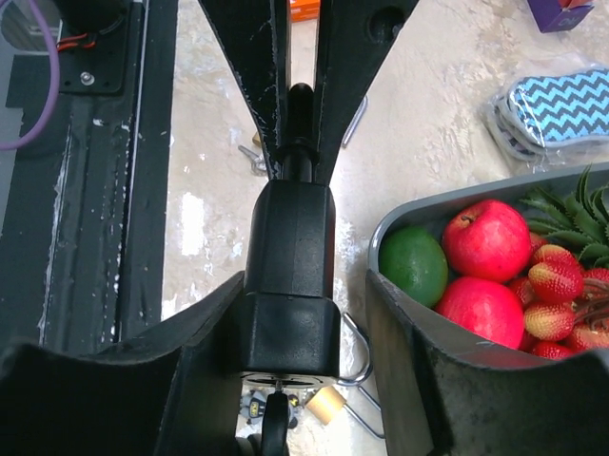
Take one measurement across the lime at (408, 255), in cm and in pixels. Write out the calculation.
Actual size ≈ 6.7 cm
Endpoints: (386, 238), (447, 285)
Size in the image = √((447 − 386)² + (285 − 238)²) = 77 px
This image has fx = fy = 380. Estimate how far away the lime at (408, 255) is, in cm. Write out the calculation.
Depth = focal length × actual size / size in the image = 380 × 6.7 / 77 = 33.1 cm
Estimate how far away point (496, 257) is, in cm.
32.9
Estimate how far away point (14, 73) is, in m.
0.399
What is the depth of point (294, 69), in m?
0.442
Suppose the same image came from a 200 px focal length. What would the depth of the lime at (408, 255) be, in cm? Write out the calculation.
Depth = focal length × actual size / size in the image = 200 × 6.7 / 77 = 17.4 cm
